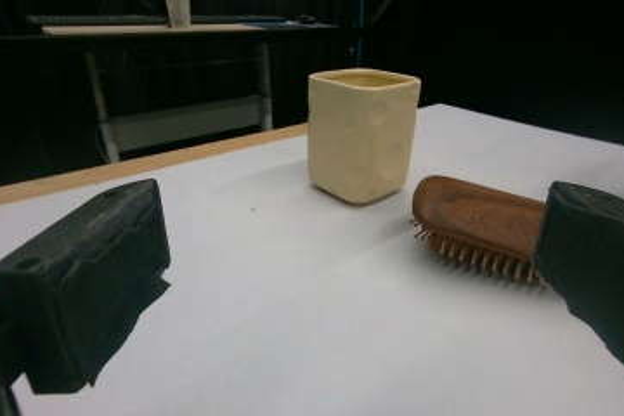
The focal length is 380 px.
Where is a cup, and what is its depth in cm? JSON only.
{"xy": [363, 99], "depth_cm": 30.1}
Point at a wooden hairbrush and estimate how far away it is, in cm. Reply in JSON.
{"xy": [479, 221], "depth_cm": 25.0}
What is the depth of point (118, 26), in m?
1.212
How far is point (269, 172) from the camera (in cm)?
42.6
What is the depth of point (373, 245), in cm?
30.4
